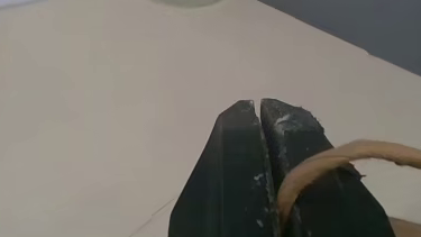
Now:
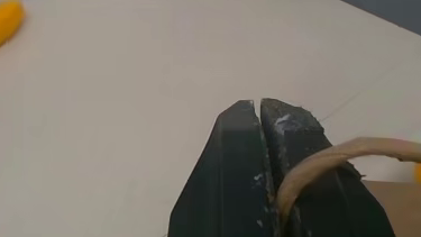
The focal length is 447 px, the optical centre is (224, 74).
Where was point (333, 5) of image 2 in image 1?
[282, 20]
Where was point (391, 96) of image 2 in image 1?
[333, 107]
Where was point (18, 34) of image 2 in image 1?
out of view
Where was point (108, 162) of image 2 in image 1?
[56, 179]
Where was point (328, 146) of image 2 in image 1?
on the gripper
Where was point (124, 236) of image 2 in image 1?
out of view
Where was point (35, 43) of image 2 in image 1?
out of view
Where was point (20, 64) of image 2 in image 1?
out of view
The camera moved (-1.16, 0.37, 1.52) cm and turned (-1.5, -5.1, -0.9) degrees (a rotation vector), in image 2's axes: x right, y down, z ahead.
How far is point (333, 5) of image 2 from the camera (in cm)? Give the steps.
Match in image 1: (282, 20)
Lens distortion: small
With the camera's turn undone = (282, 20) rotated by (1.5, 5.1, 0.9) degrees = (324, 8)
Shift in x = 324 − 333 = -9 px, too small to triangulate
Depth by eye ≈ 69.0 cm
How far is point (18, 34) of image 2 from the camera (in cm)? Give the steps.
Match in image 1: out of view, so can't triangulate
Depth by eye ≈ 49.7 cm
